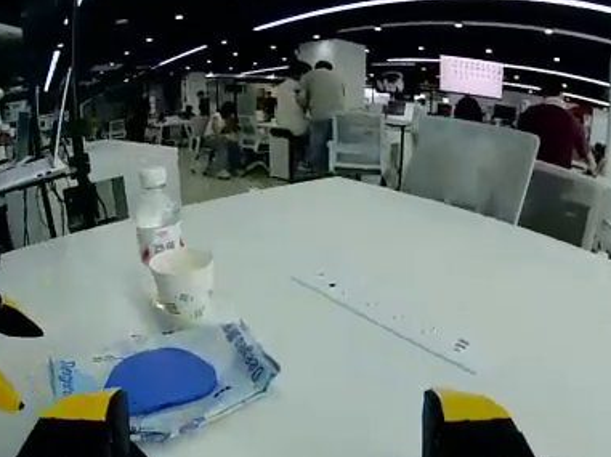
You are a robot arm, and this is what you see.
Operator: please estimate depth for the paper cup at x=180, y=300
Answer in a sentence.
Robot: The paper cup at x=180, y=300 sits 36.7 cm from the camera.
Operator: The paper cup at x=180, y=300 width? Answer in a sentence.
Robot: Side to side, the width of the paper cup at x=180, y=300 is about 6.3 cm.
